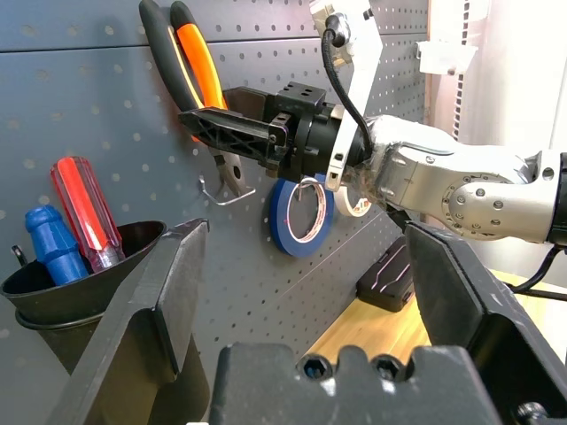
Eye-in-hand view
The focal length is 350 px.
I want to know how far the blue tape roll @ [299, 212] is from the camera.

0.432 m

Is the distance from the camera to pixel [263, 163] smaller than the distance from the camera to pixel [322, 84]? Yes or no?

yes

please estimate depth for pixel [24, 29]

0.204 m

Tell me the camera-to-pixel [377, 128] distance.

0.240 m

